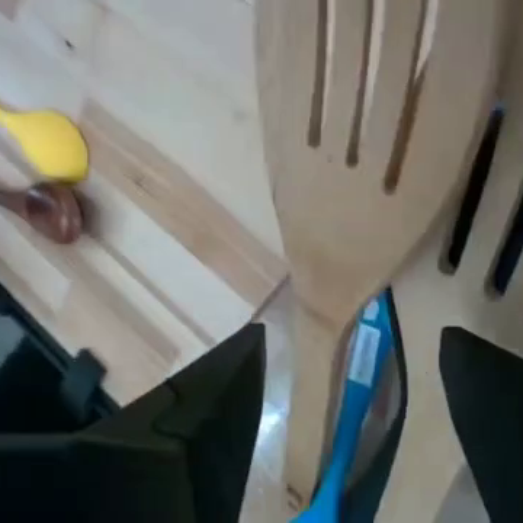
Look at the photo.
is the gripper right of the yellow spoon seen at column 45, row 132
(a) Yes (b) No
(a)
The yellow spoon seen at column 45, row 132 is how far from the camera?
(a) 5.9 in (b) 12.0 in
(b)
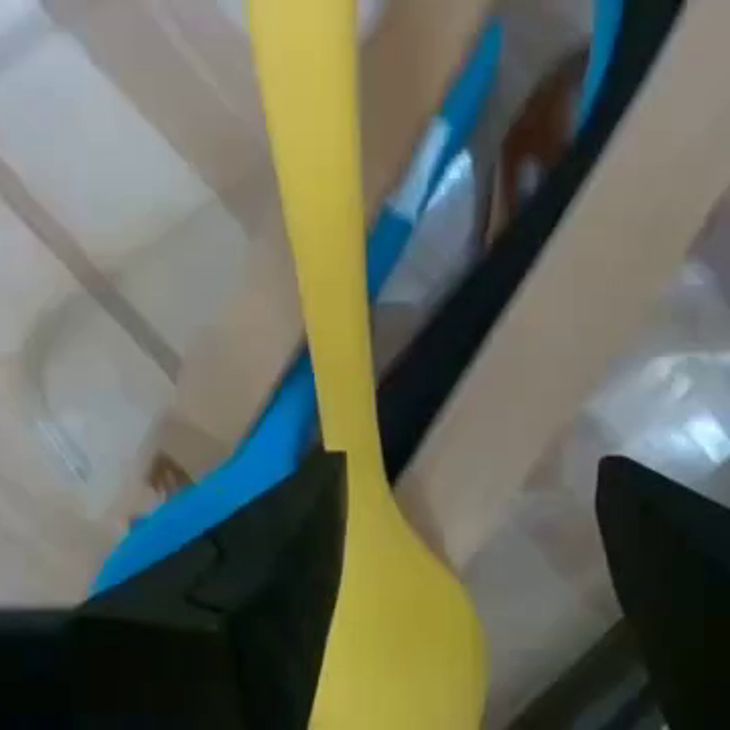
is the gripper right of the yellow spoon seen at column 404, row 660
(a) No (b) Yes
(b)
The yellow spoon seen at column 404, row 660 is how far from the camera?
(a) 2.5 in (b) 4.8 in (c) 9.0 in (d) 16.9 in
(b)
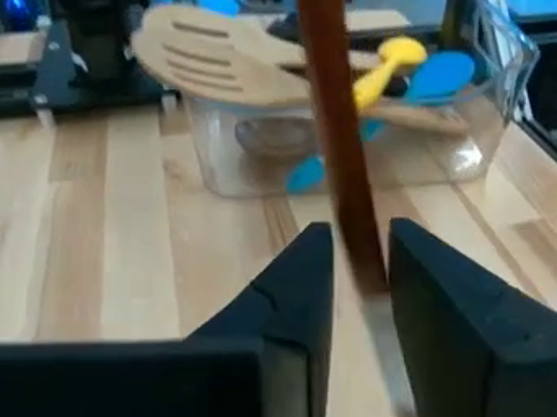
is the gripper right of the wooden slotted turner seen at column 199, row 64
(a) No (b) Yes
(b)
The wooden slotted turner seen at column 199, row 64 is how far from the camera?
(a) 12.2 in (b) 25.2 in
(a)
